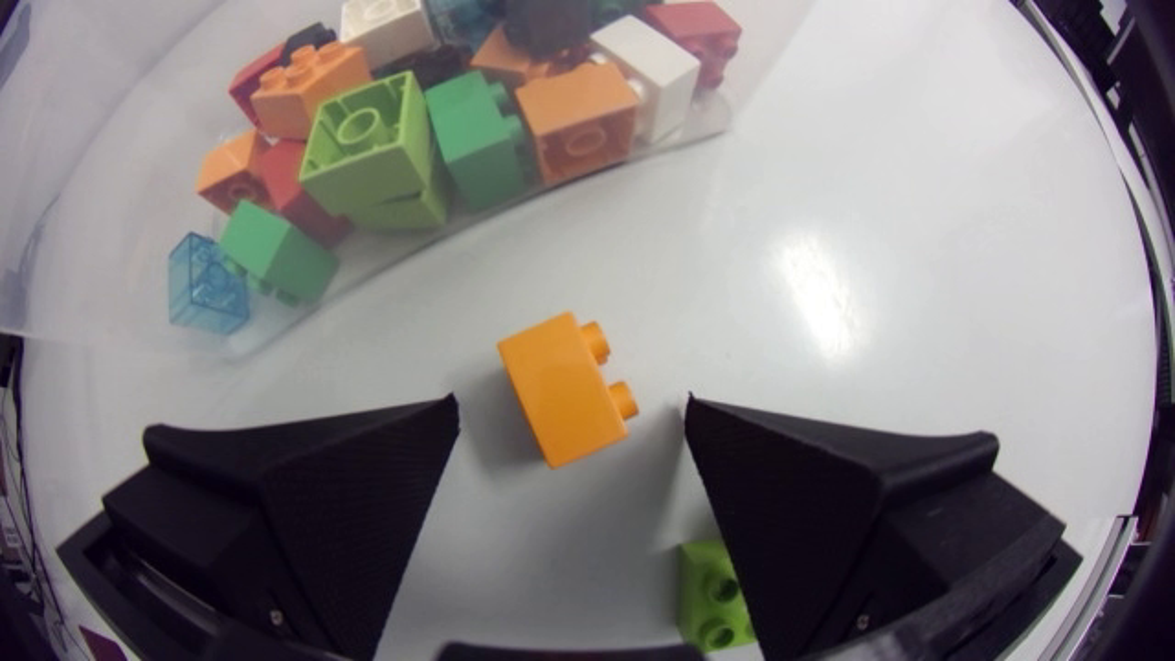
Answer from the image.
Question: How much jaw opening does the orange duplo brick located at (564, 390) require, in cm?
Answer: Something like 1.9 cm.

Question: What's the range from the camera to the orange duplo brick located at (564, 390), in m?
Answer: Roughly 0.090 m from the viewpoint.

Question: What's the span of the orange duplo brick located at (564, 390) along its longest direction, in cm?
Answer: Roughly 3.1 cm at its longest.

